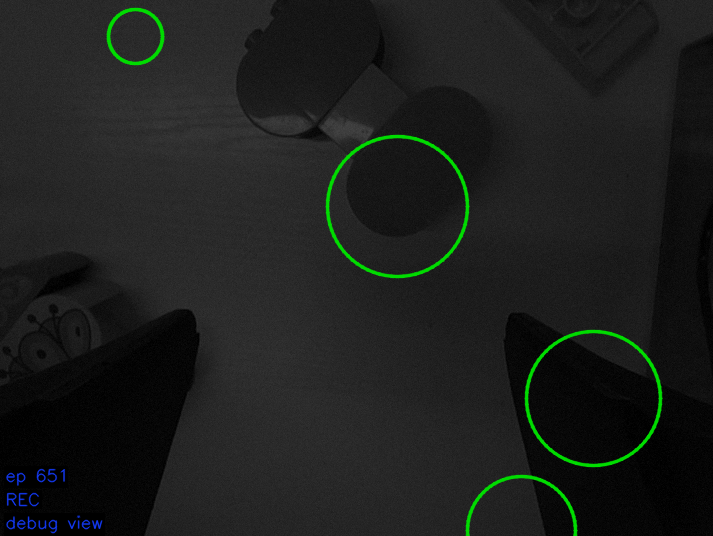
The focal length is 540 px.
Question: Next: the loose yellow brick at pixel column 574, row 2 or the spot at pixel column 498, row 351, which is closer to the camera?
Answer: loose yellow brick at pixel column 574, row 2

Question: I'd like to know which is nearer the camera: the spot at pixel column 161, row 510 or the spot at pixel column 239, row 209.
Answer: spot at pixel column 239, row 209

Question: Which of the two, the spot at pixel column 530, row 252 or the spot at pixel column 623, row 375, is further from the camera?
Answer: spot at pixel column 530, row 252

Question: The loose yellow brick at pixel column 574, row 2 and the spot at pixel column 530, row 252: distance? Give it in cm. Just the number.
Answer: 10.1

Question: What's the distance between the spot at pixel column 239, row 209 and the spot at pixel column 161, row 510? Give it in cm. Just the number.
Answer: 16.7

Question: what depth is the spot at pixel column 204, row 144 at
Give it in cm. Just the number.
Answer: 24.2

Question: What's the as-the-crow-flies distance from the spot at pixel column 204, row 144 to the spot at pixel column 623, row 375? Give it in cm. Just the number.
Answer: 20.1

